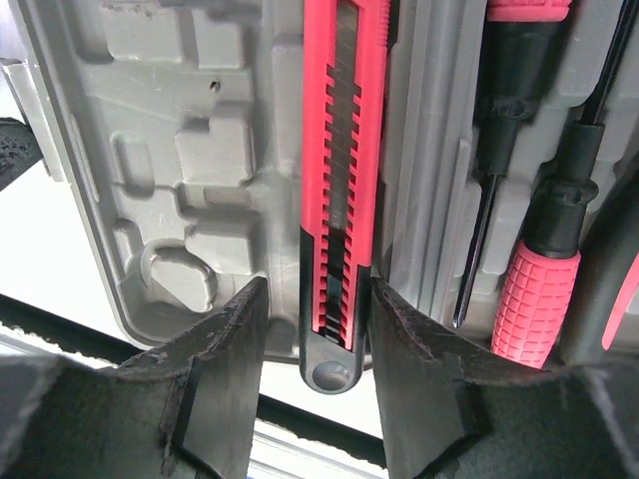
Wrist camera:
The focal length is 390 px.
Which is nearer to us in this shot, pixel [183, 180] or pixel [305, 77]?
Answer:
pixel [305, 77]
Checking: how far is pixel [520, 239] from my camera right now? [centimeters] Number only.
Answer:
13.4
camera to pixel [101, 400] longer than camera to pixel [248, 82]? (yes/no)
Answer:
No.
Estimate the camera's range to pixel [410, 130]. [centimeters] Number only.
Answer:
11.6
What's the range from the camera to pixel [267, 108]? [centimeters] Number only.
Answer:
12.9
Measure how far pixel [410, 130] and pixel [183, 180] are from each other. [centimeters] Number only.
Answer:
8.2
